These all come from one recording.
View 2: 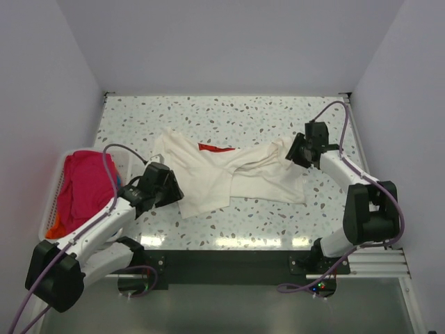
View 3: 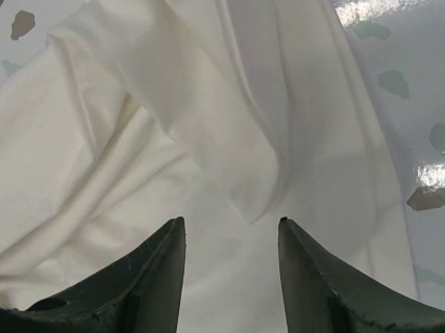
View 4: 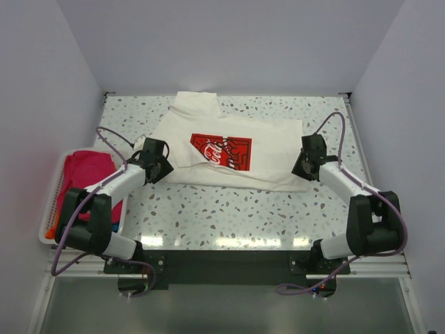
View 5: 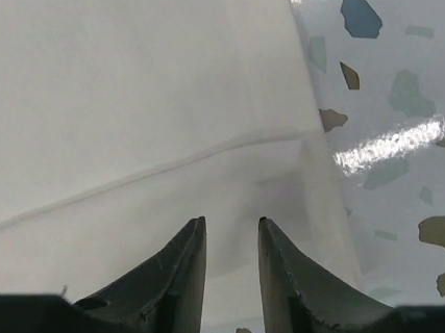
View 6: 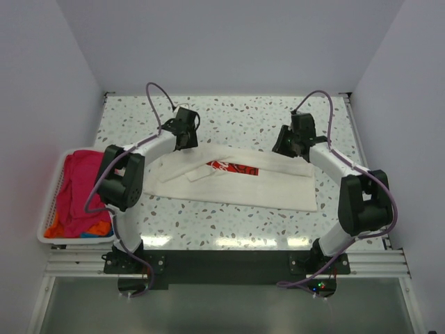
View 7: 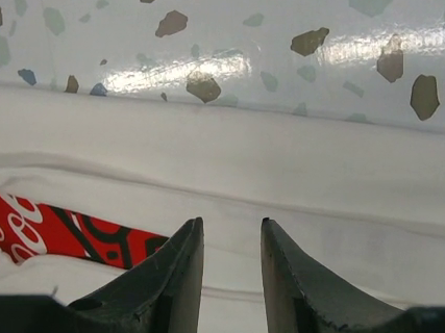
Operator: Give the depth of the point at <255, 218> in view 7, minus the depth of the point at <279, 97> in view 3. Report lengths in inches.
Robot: 2
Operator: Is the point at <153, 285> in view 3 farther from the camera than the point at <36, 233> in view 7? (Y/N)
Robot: N
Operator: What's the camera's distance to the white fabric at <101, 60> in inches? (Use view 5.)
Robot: 7
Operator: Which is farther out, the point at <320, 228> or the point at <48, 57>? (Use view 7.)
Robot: point at <48, 57>
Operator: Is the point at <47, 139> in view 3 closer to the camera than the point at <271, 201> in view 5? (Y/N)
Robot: N
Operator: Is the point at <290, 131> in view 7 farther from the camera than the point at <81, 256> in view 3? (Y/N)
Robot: N
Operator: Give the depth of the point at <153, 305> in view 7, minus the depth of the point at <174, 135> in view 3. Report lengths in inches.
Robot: -5
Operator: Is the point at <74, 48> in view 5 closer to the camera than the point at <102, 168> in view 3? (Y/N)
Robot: Y
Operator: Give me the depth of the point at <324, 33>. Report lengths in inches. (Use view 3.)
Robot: 7
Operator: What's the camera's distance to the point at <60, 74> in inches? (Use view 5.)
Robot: 7
